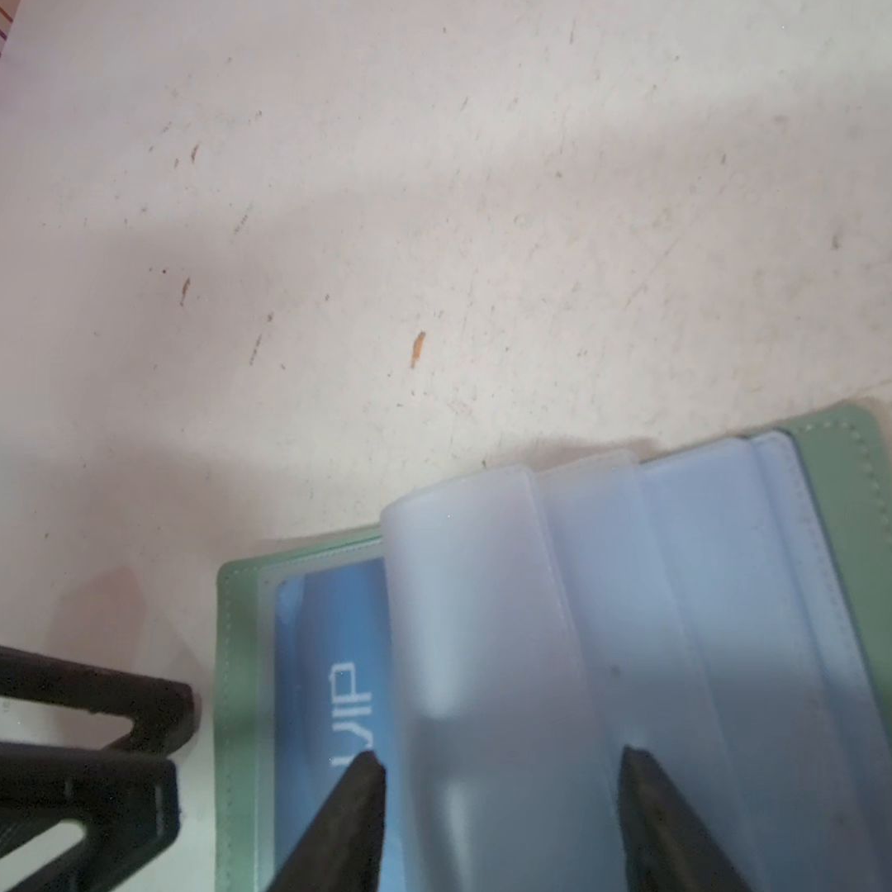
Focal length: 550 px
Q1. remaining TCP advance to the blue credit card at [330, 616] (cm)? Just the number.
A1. 4.5

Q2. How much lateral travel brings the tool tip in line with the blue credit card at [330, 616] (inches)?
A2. 1.5 left

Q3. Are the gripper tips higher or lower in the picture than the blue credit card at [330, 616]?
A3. lower

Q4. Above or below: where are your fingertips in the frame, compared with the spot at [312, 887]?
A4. above

